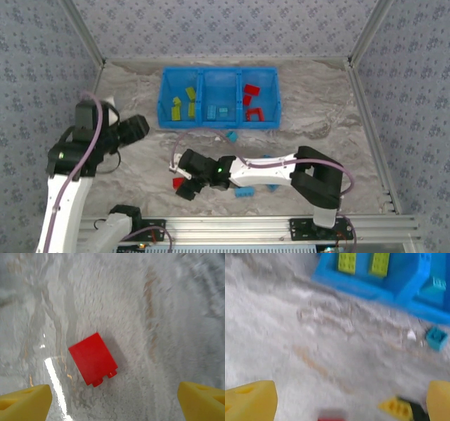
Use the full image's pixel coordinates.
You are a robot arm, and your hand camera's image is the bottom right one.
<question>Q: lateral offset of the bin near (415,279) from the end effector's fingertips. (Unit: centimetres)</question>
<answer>9.8cm to the right</answer>
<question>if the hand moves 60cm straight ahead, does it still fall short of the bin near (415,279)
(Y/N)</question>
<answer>N</answer>
